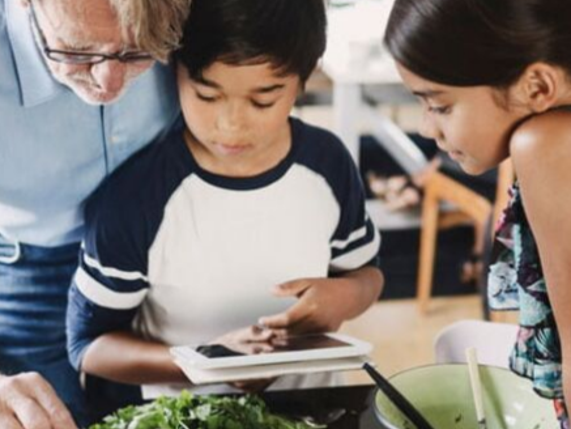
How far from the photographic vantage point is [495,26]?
1.24 metres

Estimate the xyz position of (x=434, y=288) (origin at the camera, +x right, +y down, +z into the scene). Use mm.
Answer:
(491, 243, 3986)

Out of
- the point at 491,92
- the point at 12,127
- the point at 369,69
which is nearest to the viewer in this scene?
the point at 491,92

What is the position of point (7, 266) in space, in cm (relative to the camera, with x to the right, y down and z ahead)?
(-41, 8, 177)

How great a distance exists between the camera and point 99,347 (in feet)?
5.35

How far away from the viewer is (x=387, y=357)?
3.52 meters

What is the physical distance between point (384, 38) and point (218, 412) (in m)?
0.46

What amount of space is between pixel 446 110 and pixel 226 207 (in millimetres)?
431

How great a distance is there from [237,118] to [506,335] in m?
0.51

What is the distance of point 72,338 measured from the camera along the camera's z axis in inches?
65.5

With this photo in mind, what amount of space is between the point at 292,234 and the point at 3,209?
1.35 ft

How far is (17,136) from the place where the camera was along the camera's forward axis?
1602 millimetres

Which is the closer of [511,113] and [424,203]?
[511,113]

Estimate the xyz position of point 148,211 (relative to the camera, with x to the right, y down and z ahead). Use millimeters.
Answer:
(-185, -4, 1620)

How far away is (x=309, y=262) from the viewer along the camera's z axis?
172 cm

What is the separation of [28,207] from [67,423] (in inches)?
18.8

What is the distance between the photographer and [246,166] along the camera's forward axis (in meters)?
1.65

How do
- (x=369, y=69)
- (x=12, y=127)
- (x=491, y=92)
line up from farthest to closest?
1. (x=369, y=69)
2. (x=12, y=127)
3. (x=491, y=92)

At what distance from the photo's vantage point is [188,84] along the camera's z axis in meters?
1.54

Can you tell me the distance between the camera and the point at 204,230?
5.40 feet

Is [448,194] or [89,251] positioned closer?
[89,251]

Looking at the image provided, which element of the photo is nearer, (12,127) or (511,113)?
(511,113)

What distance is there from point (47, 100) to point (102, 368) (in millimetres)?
367
